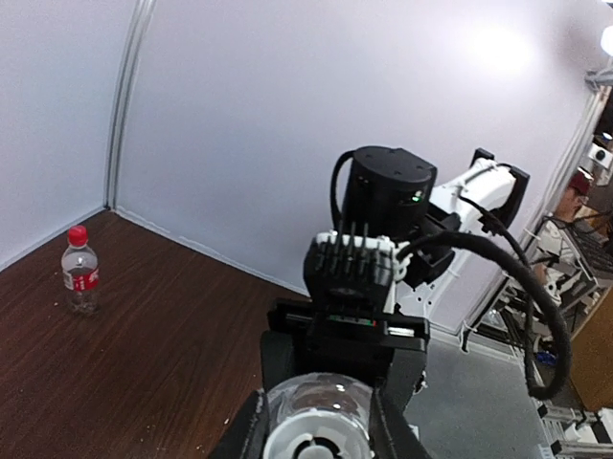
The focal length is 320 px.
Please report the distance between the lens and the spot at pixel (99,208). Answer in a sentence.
Looking through the camera, the spot at pixel (99,208) is about 73.3 centimeters away.
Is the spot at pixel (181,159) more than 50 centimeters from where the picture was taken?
yep
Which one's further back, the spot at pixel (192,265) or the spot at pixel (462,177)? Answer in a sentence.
For the spot at pixel (192,265) versus the spot at pixel (462,177), the deeper object is the spot at pixel (192,265).
